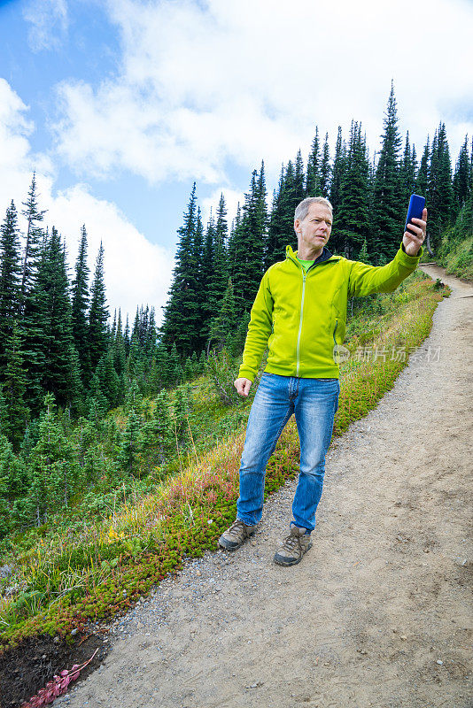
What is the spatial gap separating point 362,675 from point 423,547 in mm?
1635

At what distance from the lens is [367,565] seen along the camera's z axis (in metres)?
3.31

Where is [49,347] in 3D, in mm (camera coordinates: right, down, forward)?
(-16774, -595, 33219)

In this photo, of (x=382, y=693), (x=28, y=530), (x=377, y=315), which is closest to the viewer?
(x=382, y=693)

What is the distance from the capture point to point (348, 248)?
37.0m

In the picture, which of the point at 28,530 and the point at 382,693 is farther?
the point at 28,530

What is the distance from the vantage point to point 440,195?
2164 inches

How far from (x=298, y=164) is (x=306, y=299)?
157ft

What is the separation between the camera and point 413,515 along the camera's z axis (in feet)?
13.5

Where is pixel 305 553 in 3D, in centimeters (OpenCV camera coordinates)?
(65, 188, 349)

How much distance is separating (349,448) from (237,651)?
425cm

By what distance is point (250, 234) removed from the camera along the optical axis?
38.0 meters

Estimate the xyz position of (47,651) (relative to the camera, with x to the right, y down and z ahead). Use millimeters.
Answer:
(-1347, 2123, 2643)

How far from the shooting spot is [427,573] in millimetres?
3121

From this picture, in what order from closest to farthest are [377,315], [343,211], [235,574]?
[235,574]
[377,315]
[343,211]

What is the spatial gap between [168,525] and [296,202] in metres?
42.5

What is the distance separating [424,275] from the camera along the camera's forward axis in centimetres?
3034

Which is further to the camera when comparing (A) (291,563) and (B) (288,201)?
(B) (288,201)

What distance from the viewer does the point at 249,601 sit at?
2.98 meters

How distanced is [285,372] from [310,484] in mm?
1015

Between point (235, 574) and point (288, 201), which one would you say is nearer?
point (235, 574)

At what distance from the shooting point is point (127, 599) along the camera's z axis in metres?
3.08

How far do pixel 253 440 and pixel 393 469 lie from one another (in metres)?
3.10
